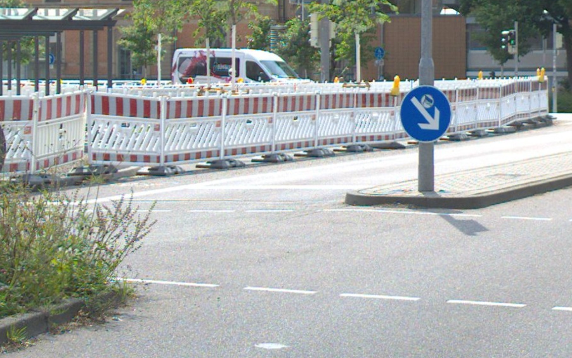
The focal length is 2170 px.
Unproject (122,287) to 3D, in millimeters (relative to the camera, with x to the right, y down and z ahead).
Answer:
(-940, 615, 12482)

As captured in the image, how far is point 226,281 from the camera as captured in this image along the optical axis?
48.3 feet

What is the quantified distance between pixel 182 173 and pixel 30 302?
57.8ft

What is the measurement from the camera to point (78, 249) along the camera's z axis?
1293 centimetres

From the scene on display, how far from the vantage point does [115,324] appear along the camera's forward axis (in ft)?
39.9

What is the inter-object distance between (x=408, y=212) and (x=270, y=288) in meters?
7.10

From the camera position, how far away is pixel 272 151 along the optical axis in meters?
33.5

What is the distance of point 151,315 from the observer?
1261 cm

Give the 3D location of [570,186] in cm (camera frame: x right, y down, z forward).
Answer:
(329, 9, 2514)

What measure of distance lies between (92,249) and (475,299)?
276cm

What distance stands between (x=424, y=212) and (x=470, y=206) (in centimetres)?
50

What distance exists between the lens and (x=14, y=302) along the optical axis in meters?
11.2

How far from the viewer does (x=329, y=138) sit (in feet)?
118

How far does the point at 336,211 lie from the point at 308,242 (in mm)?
3480

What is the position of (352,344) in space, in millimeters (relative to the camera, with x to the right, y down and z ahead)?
(355, 875, 11601)

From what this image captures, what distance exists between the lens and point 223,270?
15.4m

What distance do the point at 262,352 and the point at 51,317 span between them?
3.85ft

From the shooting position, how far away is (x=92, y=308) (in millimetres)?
12273
